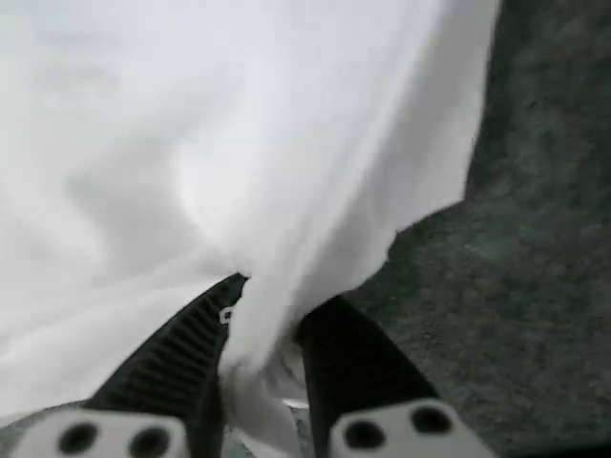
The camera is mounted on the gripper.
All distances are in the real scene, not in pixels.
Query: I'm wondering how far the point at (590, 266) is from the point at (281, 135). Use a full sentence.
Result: The real-world distance between the point at (281, 135) and the point at (590, 266) is approximately 9.5cm.
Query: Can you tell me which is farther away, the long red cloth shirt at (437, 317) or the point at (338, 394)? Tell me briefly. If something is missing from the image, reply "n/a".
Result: n/a
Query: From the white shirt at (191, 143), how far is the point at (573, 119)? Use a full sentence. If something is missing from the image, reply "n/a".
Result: The straight-line distance between the white shirt at (191, 143) and the point at (573, 119) is 9.1cm.
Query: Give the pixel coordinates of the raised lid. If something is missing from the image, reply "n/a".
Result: n/a
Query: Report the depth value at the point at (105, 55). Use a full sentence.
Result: From the look of it, the point at (105, 55) is 9.8cm from the camera.
